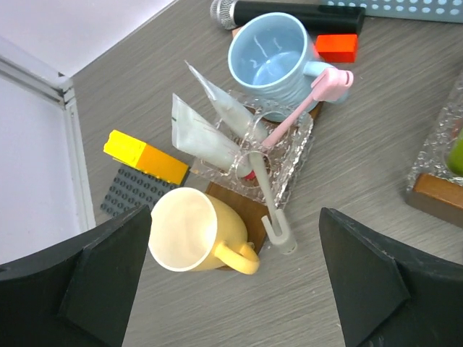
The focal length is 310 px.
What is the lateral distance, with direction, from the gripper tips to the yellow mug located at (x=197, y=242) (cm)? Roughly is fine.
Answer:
My estimate is 5 cm left.
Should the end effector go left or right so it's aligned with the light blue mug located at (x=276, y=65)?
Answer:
Right, that's it.
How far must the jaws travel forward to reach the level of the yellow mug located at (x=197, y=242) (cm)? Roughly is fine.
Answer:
It's 10 cm.
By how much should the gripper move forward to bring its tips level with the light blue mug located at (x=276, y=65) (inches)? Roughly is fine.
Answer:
Roughly 12 in.
